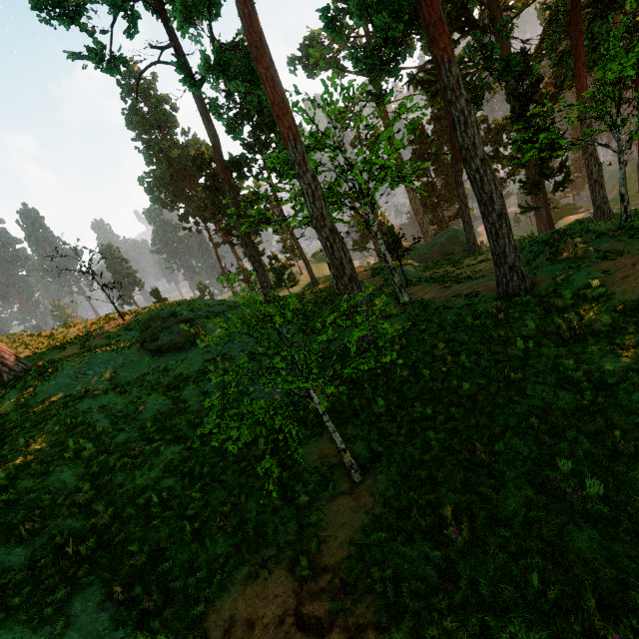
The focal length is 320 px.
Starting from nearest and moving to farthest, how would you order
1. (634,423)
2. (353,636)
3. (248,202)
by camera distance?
(353,636) < (634,423) < (248,202)

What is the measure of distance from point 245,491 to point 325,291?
1913 centimetres

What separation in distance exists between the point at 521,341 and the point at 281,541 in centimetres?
830

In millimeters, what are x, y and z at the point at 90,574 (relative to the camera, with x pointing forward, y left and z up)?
(6781, 4863, -5414)

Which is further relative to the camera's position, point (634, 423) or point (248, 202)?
point (248, 202)

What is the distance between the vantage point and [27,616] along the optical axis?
5957 millimetres

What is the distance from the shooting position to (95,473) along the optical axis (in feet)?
29.5

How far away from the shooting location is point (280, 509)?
7.38 m

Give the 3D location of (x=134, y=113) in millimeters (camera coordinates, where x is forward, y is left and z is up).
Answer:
(55125, 31955, 35573)

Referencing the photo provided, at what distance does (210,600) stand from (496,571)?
515 cm

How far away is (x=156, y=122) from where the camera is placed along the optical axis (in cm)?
5481

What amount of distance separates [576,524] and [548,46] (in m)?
36.1

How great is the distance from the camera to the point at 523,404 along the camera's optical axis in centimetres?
779

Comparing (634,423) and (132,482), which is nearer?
(634,423)

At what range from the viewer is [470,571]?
507cm

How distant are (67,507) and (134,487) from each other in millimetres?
1616

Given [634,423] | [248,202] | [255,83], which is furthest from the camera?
[248,202]

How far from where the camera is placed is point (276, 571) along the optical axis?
625 cm

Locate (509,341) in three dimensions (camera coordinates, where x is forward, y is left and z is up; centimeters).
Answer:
(993, -591, -70)

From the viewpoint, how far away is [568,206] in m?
53.5

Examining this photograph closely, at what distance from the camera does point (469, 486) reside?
628 centimetres

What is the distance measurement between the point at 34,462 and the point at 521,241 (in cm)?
2893

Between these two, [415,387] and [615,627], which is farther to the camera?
[415,387]
